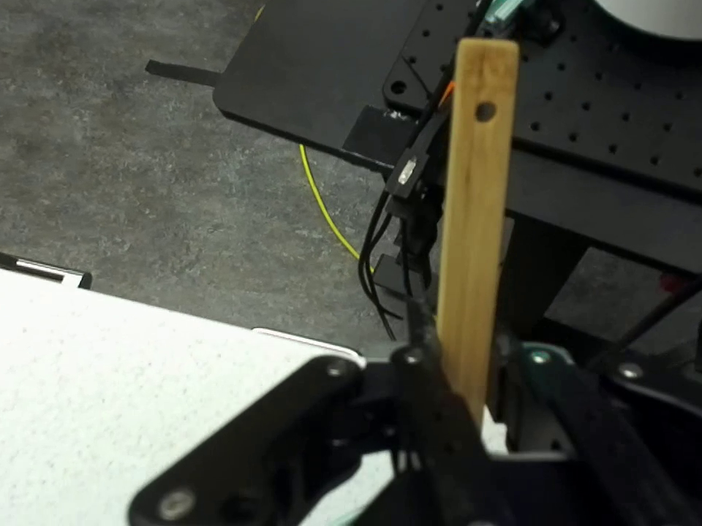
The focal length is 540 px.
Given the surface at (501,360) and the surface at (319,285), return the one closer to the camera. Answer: the surface at (501,360)
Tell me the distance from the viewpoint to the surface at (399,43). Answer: 411 mm
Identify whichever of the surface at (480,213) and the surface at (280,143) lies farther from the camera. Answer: the surface at (280,143)
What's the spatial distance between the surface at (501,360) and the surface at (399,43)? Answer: 339 mm
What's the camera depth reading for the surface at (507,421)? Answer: 133 mm
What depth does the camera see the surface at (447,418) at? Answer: 97 mm
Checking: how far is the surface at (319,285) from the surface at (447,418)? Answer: 1142 mm
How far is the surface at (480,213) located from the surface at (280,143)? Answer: 1272 mm
